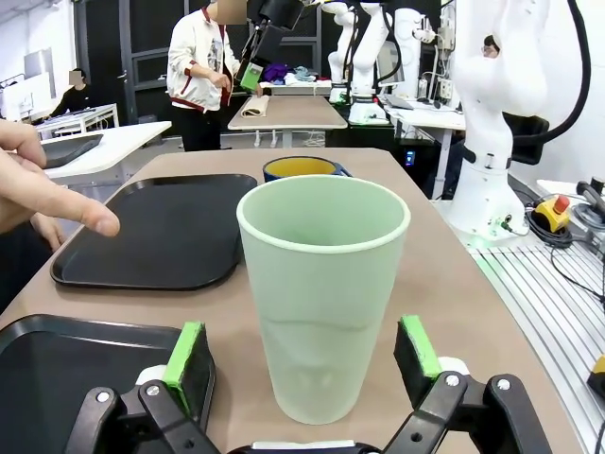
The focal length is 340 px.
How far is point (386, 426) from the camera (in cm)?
22.0
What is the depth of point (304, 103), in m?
2.235
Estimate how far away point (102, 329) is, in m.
0.286
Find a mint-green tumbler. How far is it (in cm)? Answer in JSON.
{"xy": [321, 294], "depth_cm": 14.8}
